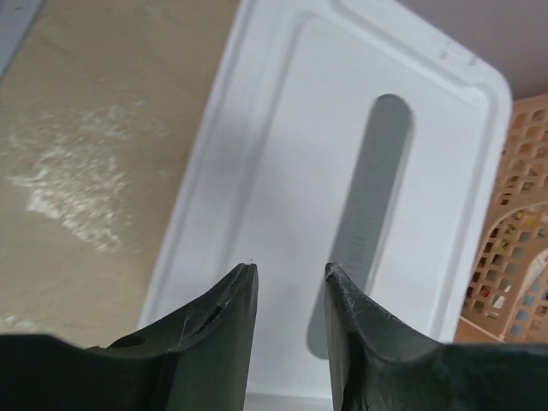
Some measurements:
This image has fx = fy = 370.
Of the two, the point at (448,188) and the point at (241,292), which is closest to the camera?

The point at (241,292), I think.

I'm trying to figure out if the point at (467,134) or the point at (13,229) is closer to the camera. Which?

Looks like the point at (467,134).

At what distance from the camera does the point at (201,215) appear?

19.2 cm.

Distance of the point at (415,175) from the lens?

Somewhere near 23.4 cm.

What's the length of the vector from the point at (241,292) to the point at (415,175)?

Close to 16.9 cm.

